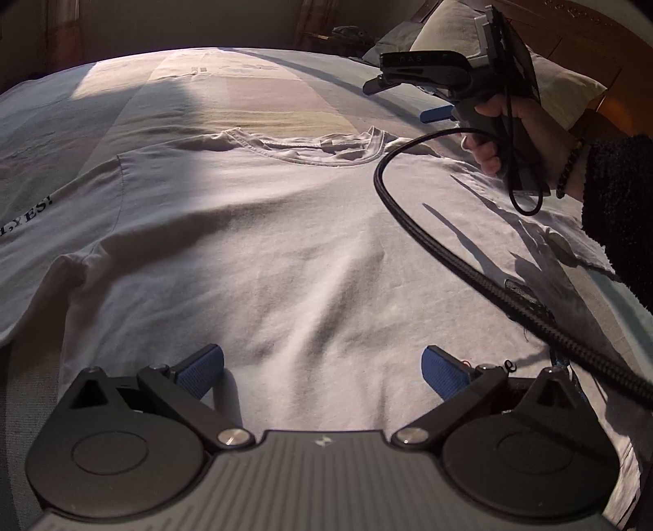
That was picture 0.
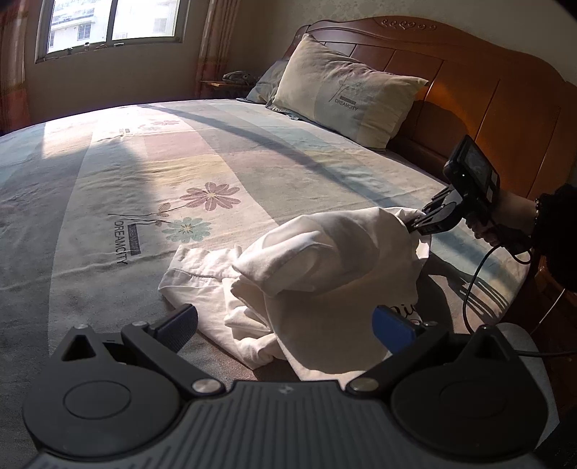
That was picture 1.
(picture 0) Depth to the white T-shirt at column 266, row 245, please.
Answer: ~21.6 centimetres
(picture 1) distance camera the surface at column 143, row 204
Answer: ~40.3 centimetres
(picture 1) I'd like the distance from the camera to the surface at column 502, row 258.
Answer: ~47.3 centimetres
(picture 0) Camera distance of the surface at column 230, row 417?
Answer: ~13.0 centimetres
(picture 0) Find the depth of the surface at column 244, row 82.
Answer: ~50.5 centimetres
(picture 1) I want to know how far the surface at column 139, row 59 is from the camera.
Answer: ~163.2 centimetres
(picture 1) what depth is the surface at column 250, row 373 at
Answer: ~22.5 centimetres
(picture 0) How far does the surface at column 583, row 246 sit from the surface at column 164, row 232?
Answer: ~55.9 centimetres
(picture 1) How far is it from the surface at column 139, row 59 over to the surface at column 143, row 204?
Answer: ~218.7 centimetres
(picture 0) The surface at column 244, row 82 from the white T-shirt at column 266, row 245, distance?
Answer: ~48.0 centimetres
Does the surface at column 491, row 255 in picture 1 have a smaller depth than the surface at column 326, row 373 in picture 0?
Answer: no
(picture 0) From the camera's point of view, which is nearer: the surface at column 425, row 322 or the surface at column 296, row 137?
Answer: the surface at column 425, row 322
